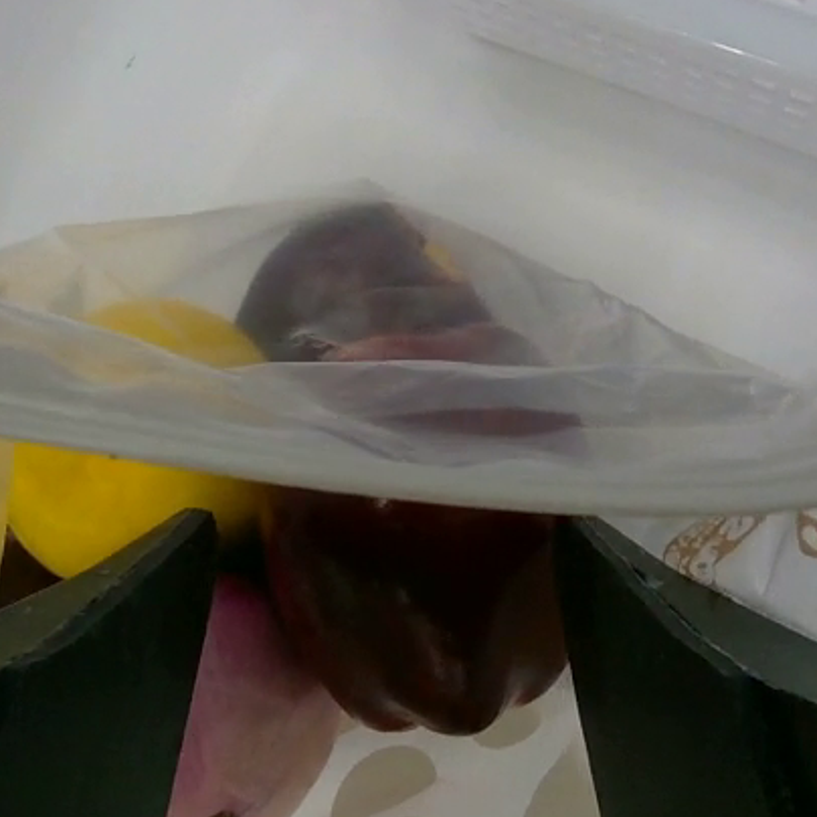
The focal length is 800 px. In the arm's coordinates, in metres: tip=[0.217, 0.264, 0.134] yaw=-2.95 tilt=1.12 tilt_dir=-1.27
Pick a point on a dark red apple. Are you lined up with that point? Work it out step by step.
Dark red apple: pixel (403, 623)
Where the gripper would land, going straight down: (386, 526)
Error right in the image ≈ 0.003 m
Error up in the image ≈ -0.018 m
Image right, in the arm's axes = (cos(yaw), sin(yaw)) = (cos(-2.95), sin(-2.95)) = (-0.982, -0.190)
Image up, in the arm's axes = (-sin(yaw), cos(yaw)) = (0.190, -0.982)
Move = error right × image right + error up × image up = 0.003 × (-0.982, -0.190) + (-0.018) × (0.190, -0.982) = (-0.006, 0.017) m
Goal = tip + move = (0.217, 0.264) + (-0.006, 0.017) = (0.211, 0.281) m
Length of the move = √((-0.006)² + 0.017²) = 0.018 m
Lined up (within 0.02 m)? 0.018 < 0.02, so yes
